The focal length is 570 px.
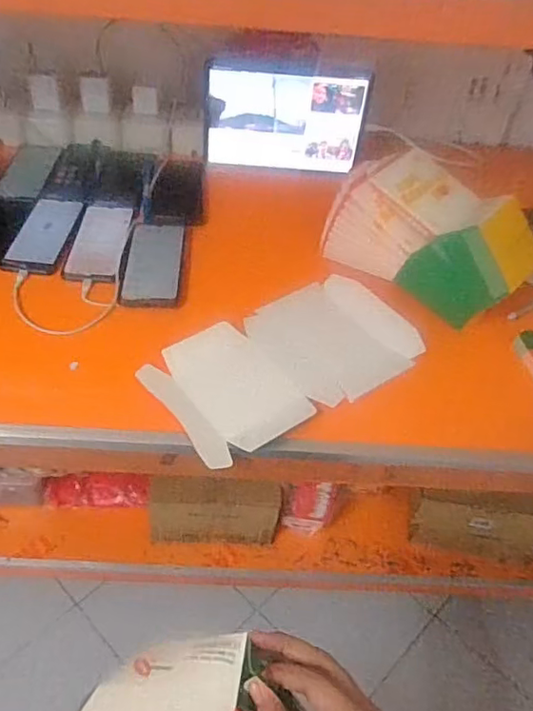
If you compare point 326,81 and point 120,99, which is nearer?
point 326,81

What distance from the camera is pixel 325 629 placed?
3.988ft

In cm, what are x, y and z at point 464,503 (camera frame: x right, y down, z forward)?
(39.2, 29.7, 114.5)

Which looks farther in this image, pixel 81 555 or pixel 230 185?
pixel 81 555

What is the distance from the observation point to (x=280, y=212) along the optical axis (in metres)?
0.884

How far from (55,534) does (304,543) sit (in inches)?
21.56

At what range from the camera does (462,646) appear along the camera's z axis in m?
1.181

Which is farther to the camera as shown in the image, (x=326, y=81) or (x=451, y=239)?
(x=326, y=81)

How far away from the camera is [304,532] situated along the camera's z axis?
1.200 m

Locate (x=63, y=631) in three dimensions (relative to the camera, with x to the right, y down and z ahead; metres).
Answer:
(-0.451, 0.613, 1.213)

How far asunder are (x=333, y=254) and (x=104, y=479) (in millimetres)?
730

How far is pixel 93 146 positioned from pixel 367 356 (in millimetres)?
591

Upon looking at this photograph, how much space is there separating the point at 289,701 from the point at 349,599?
3.150 feet

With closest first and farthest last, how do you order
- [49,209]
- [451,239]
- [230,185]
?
[451,239], [49,209], [230,185]

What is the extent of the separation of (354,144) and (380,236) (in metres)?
0.263

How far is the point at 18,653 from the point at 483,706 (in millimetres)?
988

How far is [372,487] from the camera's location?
1193 mm

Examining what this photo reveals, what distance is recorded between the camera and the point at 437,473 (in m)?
1.168

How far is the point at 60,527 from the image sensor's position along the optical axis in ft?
4.024

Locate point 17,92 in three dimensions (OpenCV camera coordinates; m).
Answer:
(-0.399, -0.416, 0.925)

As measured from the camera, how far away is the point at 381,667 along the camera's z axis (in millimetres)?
1202

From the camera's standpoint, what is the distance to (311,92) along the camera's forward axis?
0.870 m

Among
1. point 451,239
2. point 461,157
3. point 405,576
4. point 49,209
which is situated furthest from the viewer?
point 405,576
